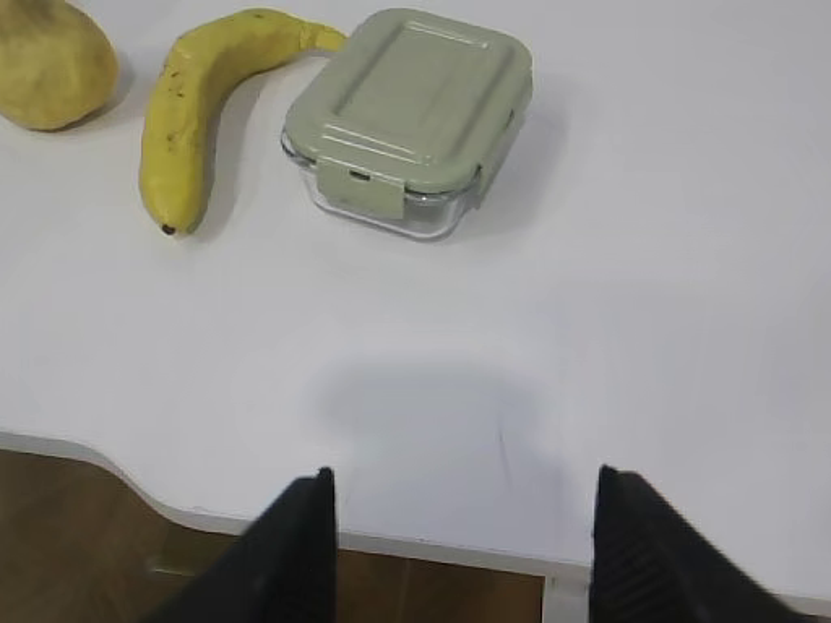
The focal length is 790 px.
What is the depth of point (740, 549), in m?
0.345
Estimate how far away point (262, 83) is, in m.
0.503
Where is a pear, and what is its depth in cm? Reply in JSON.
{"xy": [38, 62], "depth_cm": 42.3}
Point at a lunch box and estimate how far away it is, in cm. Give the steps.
Position in the image: (411, 119)
Edges: (306, 89), (509, 151)
Apparent span = √((509 − 306)² + (151 − 89)²) = 212 px
True span ≈ 10.9 cm
Distance = focal length × true span / apparent span = 790 × 10.9 / 212 = 40.6 cm
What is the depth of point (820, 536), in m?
0.353
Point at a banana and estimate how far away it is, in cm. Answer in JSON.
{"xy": [200, 114], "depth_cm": 43.5}
